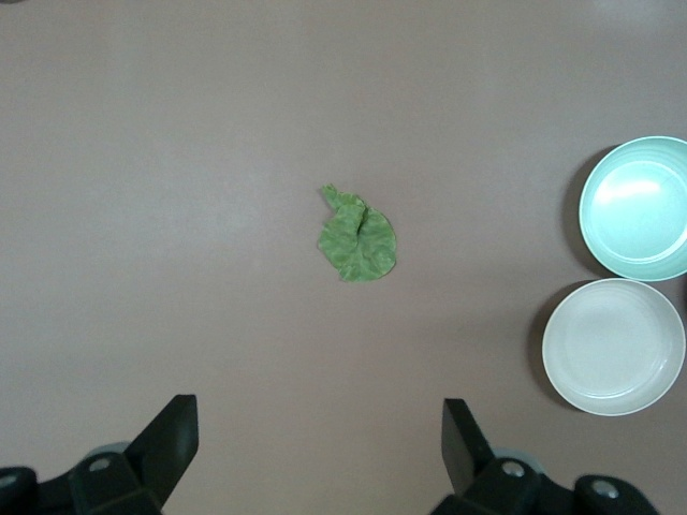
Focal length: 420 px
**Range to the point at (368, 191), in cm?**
60.1 centimeters.

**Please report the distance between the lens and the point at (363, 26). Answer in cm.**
58.5 centimeters.

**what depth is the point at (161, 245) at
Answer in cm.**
61.6 centimeters.

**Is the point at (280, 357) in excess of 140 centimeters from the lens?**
No.

